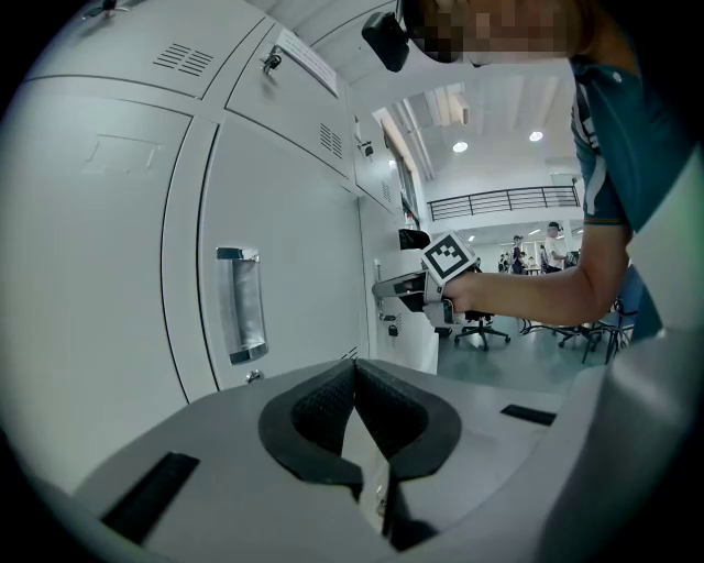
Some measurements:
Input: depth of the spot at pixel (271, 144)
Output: About 17.3 centimetres
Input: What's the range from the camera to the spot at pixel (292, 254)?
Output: About 20.0 centimetres
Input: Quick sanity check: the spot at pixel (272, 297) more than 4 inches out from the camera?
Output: Yes
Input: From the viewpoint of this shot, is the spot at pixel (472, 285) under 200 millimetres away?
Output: No
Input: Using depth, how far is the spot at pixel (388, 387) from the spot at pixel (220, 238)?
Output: About 17.9 centimetres
